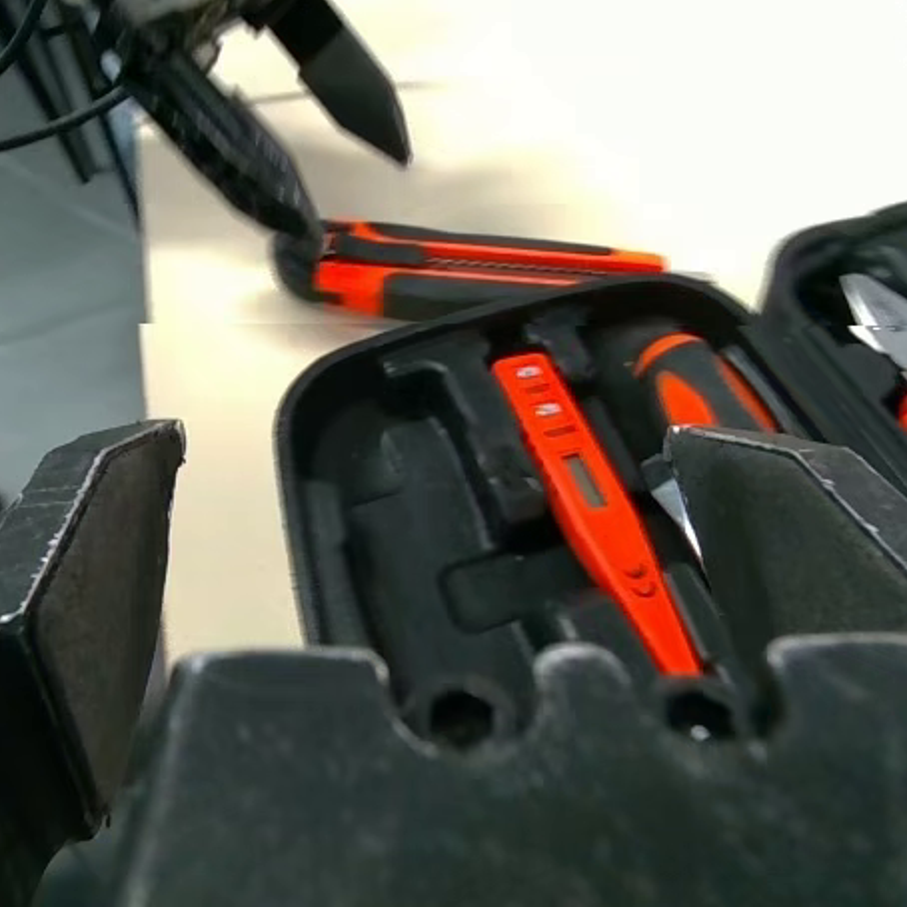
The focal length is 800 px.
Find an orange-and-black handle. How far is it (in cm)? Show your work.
Position in the image: (594, 508)
Endpoints: (564, 535), (630, 502)
Span in pixels = √((630 - 564)² + (535 - 502)²) = 74 px
Physical span ≈ 1.9 cm
Distance from the camera = focal length · physical span / span in pixels = 800 · 1.9 / 74 = 20.5 cm
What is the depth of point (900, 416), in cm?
21.4
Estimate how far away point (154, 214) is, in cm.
31.0
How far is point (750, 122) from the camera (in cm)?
32.7
